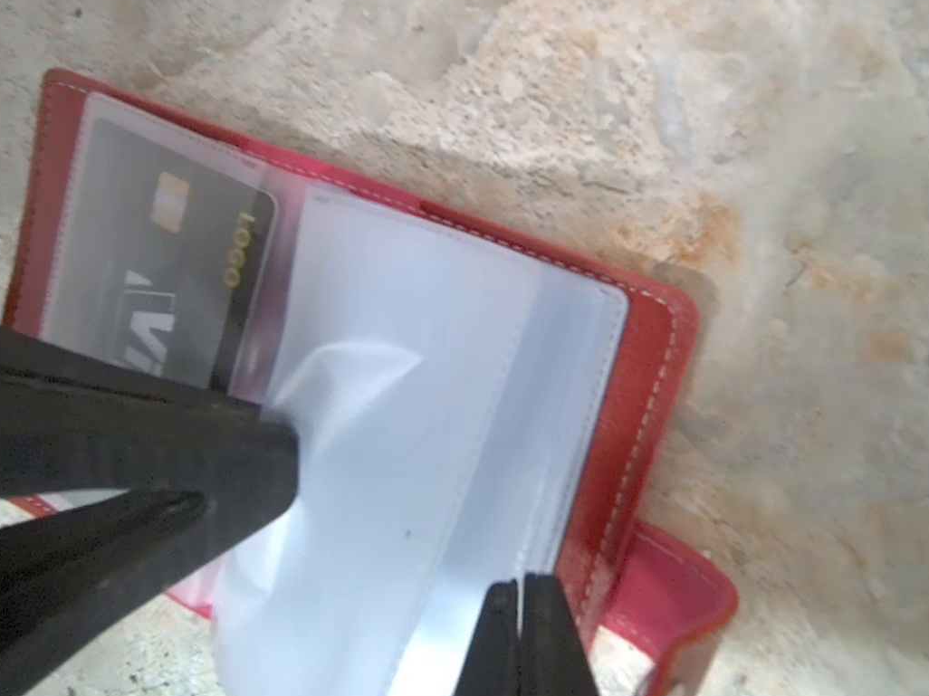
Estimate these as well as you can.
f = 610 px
Pushing the black credit card near (167, 226) away from the wallet near (470, 366): left or right, camera view? left
Which sideways nudge to the black credit card near (167, 226) is the risky one with the wallet near (470, 366) nearby, right or left from the camera's view? right
Suppose the picture is rotated 270 degrees clockwise. Is the red card holder near (638, 584) then in the top or bottom half? top
